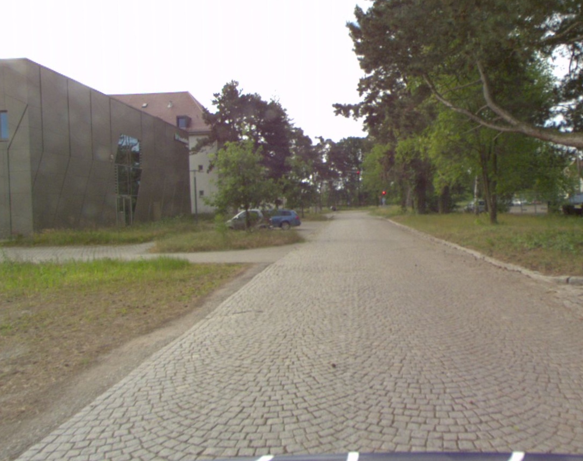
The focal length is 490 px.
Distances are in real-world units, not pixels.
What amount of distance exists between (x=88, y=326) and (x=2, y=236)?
24.5m

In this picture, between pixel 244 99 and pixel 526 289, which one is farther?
pixel 244 99

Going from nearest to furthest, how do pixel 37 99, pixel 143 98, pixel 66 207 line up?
pixel 37 99, pixel 66 207, pixel 143 98

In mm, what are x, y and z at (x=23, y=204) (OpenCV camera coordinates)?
(-14315, -1482, 28928)

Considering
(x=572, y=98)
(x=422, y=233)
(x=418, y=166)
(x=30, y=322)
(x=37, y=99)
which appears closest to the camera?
(x=30, y=322)

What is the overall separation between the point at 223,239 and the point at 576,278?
557 inches

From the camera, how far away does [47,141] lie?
30.2 metres

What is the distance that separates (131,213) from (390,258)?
30.7 m

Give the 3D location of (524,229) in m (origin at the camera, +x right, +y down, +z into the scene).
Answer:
(9.75, -0.06, 19.00)

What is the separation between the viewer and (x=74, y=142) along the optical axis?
32.8m

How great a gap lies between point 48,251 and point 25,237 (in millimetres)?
3274

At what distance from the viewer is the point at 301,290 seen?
32.4 feet

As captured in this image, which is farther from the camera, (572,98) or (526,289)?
(572,98)

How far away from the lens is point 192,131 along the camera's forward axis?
67.1 metres

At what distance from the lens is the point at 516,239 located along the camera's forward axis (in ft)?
47.7

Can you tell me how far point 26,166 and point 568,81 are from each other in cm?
2740

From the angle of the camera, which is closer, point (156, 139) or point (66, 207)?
point (66, 207)

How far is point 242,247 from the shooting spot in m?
19.6

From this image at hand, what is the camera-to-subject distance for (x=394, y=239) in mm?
20781

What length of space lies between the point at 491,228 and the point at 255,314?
45.5 ft

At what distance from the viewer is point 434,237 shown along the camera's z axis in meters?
20.6

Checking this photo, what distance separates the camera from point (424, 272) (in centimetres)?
1139

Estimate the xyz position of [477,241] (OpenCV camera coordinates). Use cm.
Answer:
(645, 38, 1597)
